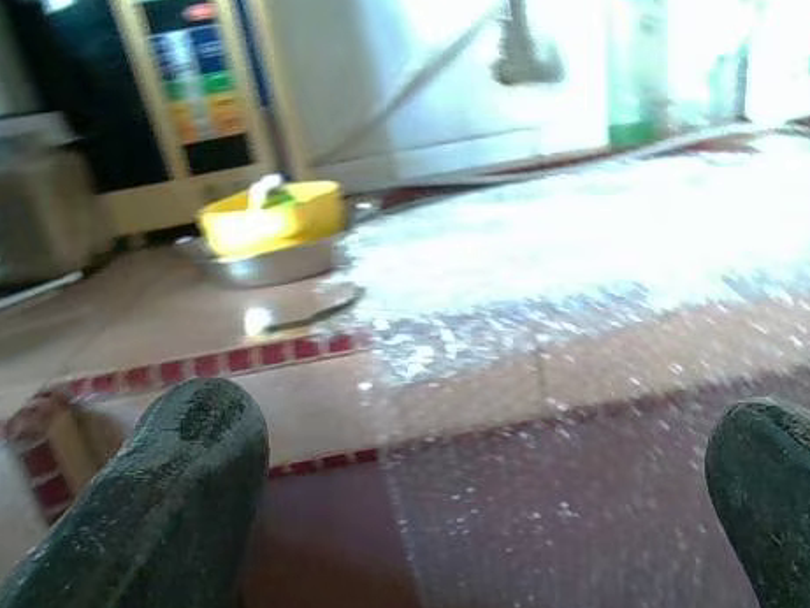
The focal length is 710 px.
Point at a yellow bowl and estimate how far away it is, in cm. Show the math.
Location: (238, 232)
Endpoints: (202, 232), (343, 204)
Size in the image = √((343 − 202)² + (232 − 204)²) = 144 px
True size ≈ 11.0 cm
Distance from the camera = focal length × true size / size in the image = 710 × 11.0 / 144 = 54.2 cm
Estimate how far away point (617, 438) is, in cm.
44.6
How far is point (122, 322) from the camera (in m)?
0.52
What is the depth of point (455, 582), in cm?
51.5
